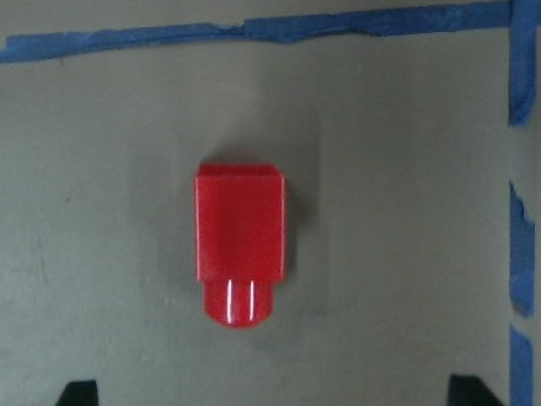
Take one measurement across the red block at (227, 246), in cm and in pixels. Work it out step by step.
Actual size ≈ 3.1 cm
Endpoints: (196, 246), (285, 246)
Apparent size = 285 − 196 = 89 px
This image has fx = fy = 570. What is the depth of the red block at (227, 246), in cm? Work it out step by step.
Distance = focal length × actual size ÷ apparent size = 570 × 3.1 ÷ 89 = 19.9 cm
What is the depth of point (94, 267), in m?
0.229
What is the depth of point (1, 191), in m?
0.224
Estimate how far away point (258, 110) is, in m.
0.220
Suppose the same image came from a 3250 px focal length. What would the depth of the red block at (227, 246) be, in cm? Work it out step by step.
Distance = focal length × actual size ÷ apparent size = 3250 × 3.1 ÷ 89 = 113.2 cm
